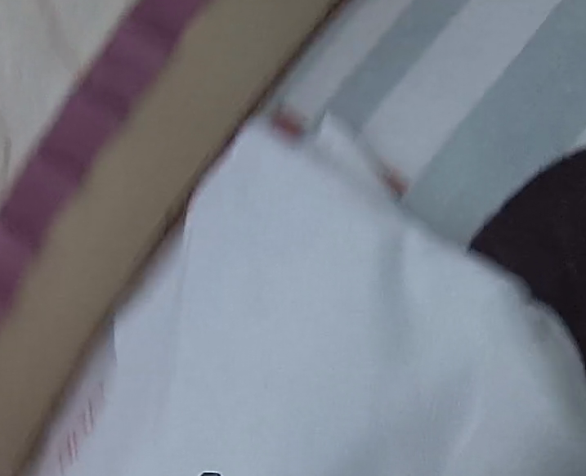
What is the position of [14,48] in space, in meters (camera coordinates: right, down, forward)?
(-0.206, -0.147, 0.411)

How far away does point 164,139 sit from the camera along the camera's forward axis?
0.472 m

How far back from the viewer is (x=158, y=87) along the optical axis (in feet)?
1.494

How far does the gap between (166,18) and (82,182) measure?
5.49 inches

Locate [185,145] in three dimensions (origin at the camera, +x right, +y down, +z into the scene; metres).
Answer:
(-0.085, -0.074, 0.479)

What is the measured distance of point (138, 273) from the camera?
498 mm

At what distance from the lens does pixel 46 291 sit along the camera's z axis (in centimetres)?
47.9

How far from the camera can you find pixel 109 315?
0.506 metres

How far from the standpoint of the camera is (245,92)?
48.1 centimetres

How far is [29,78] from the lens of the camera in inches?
16.61

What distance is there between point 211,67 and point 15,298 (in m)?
0.240

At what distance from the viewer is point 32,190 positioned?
44.9 centimetres

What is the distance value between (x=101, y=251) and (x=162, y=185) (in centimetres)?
7.2

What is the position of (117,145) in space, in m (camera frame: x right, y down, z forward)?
(-0.135, -0.074, 0.460)

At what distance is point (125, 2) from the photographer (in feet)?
1.393
